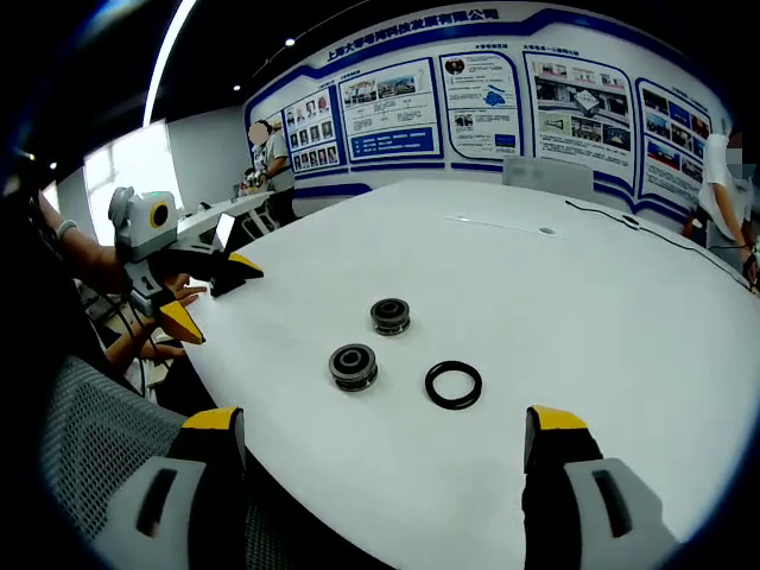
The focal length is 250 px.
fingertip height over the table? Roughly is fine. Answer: 0.06 m
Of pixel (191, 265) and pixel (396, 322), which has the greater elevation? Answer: pixel (191, 265)
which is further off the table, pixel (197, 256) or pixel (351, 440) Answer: pixel (197, 256)
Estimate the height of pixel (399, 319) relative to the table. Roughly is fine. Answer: 0.02 m
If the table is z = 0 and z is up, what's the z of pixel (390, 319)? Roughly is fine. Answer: 0.02 m
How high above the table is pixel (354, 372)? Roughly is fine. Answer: 0.02 m
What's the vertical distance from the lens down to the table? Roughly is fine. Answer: 0.18 m
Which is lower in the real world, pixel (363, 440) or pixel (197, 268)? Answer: pixel (363, 440)
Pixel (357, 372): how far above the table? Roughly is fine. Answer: 0.02 m
